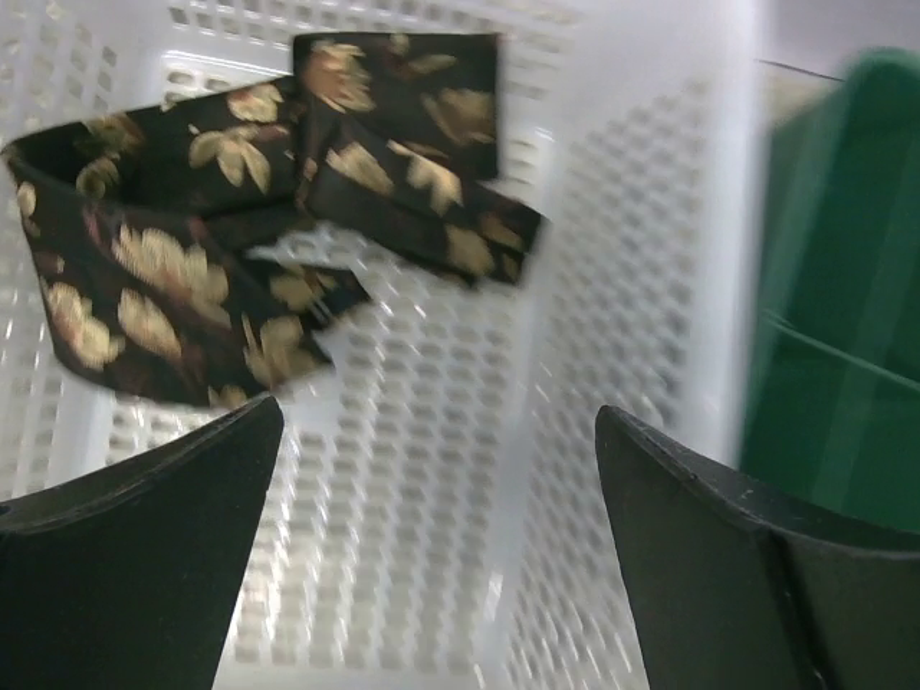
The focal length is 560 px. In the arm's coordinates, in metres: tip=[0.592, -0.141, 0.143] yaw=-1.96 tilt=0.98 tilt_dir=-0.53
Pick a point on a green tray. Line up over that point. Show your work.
Green tray: pixel (831, 430)
Going straight down, the gripper lands at: (396, 406)
Offset right in the image ≈ 0.177 m
Offset up in the image ≈ -0.008 m
Image right, in the arm's axes = (cos(yaw), sin(yaw)) = (cos(-1.96), sin(-1.96)) = (-0.379, -0.925)
Image up, in the arm's axes = (-sin(yaw), cos(yaw)) = (0.925, -0.379)
Move = offset right * image right + offset up * image up = 0.177 * (-0.379, -0.925) + (-0.008) * (0.925, -0.379) = (-0.074, -0.161) m
New position = tip + move = (0.592, -0.141) + (-0.074, -0.161) = (0.518, -0.302) m
Length of the move = sqrt((-0.074)^2 + (-0.161)^2) = 0.177 m
Lined up already (within 0.02 m)? 0.177 >= 0.02, so no
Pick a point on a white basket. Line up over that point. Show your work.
White basket: pixel (433, 552)
Going straight down, the gripper lands at: (396, 406)
Offset right in the image ≈ 0.019 m
Offset up in the image ≈ -0.067 m
Image right, in the arm's axes = (cos(yaw), sin(yaw)) = (cos(-1.96), sin(-1.96)) = (-0.379, -0.925)
Image up, in the arm's axes = (-sin(yaw), cos(yaw)) = (0.925, -0.379)
Move = offset right * image right + offset up * image up = 0.019 * (-0.379, -0.925) + (-0.067) * (0.925, -0.379) = (-0.069, 0.008) m
New position = tip + move = (0.592, -0.141) + (-0.069, 0.008) = (0.523, -0.133) m
Length of the move = sqrt((-0.069)^2 + 0.008^2) = 0.069 m
Lined up already (within 0.02 m)? 0.069 >= 0.02, so no
